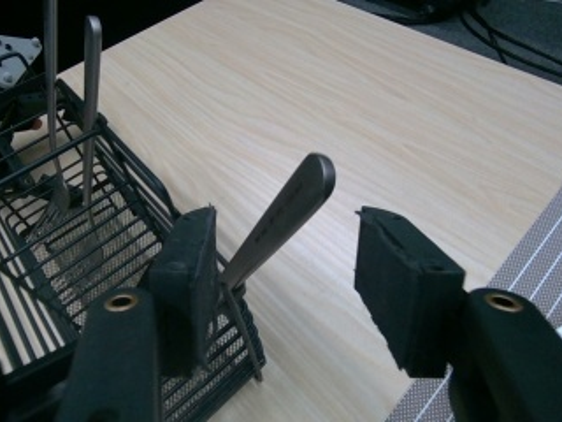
- depth of point x=51, y=269: 0.293 meters
- point x=469, y=43 depth value: 1.473 meters
- measured depth of point x=297, y=173: 0.098 meters
